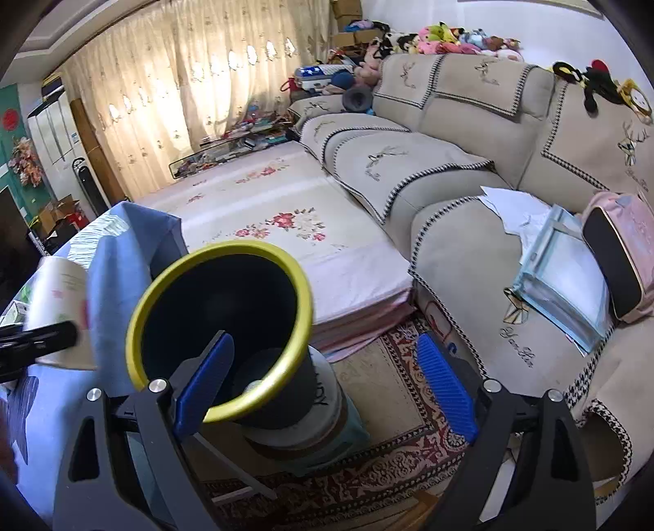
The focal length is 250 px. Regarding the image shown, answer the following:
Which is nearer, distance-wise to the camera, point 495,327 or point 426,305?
point 495,327

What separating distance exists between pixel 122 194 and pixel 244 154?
1.544 m

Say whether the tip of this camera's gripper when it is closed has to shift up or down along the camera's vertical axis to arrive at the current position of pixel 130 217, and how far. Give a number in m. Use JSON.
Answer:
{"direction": "up", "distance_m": 0.133}

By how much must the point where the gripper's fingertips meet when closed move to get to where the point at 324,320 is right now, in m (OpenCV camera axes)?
(-0.003, 0.127, 0.639)

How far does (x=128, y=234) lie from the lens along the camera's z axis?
0.342m

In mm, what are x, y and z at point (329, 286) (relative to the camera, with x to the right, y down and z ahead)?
(15, 64, 852)

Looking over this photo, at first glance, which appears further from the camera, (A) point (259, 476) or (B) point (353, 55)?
(B) point (353, 55)

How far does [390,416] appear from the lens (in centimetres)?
68.7

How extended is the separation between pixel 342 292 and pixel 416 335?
34.2 centimetres

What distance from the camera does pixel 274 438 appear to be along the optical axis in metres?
0.348

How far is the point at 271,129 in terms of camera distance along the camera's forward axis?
2.119 m

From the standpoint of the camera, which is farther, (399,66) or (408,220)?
(399,66)

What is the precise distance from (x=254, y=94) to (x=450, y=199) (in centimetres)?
239.3

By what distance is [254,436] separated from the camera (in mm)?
353

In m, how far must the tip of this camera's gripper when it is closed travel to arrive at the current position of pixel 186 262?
0.261

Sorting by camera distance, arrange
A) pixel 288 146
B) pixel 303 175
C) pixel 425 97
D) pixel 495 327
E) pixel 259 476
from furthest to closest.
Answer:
1. pixel 288 146
2. pixel 303 175
3. pixel 425 97
4. pixel 259 476
5. pixel 495 327

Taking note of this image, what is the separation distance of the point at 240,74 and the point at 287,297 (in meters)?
2.679

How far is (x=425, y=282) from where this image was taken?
2.291 ft

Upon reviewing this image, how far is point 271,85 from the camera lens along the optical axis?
207.7 cm

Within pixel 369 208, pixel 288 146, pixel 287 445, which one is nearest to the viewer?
pixel 287 445

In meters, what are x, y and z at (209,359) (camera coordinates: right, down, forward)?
(-0.044, 0.035, 0.084)

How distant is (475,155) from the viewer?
2.873 ft

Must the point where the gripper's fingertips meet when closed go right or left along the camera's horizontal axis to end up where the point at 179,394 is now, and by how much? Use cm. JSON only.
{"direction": "left", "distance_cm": 4.8}

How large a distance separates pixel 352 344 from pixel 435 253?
0.452 m

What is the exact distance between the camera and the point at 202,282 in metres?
0.324

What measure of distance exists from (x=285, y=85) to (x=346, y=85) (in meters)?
0.811

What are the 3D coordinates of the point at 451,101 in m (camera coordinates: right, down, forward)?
(0.658, -0.863, 0.973)
